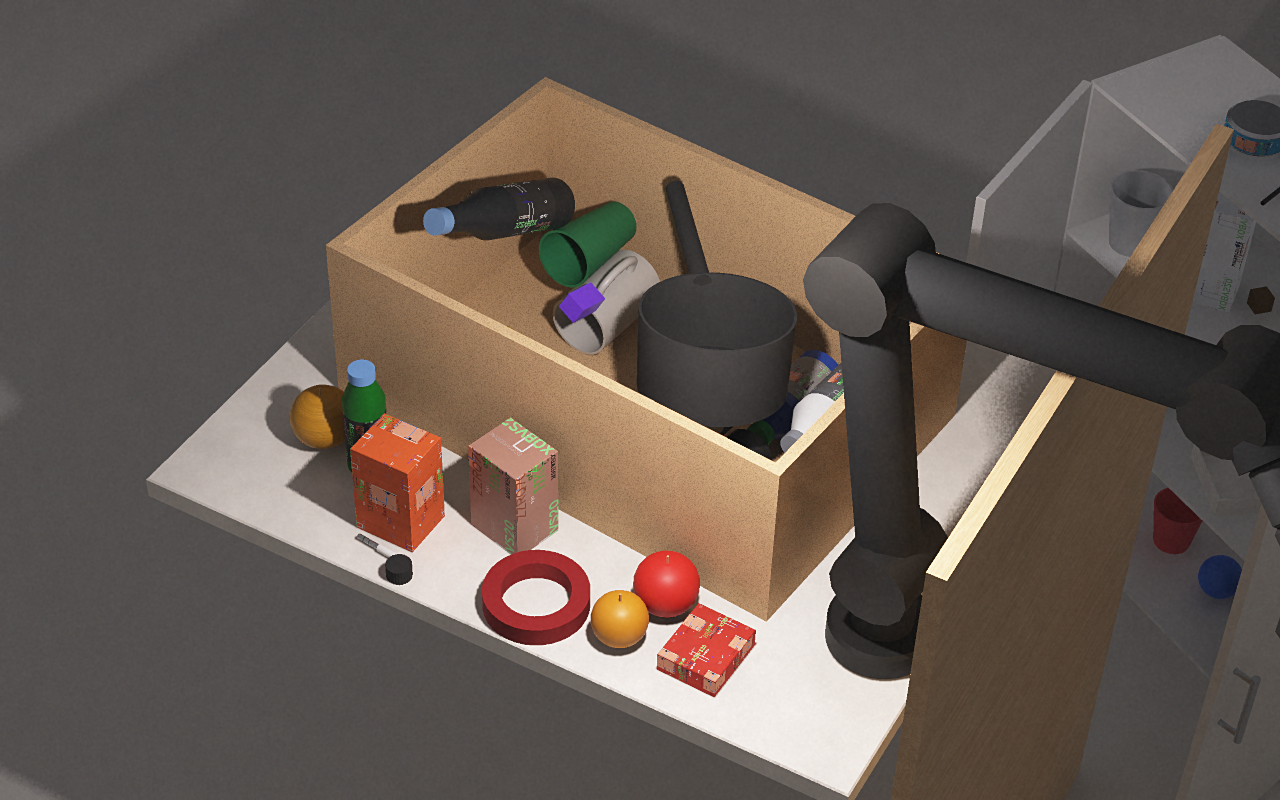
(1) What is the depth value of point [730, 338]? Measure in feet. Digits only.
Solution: 8.6
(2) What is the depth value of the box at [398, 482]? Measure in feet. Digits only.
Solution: 8.2
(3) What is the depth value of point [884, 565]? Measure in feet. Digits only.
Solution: 7.8
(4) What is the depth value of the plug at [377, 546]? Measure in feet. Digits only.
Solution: 8.4
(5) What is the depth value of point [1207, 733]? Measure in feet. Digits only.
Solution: 9.7
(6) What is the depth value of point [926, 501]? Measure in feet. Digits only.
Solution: 8.7
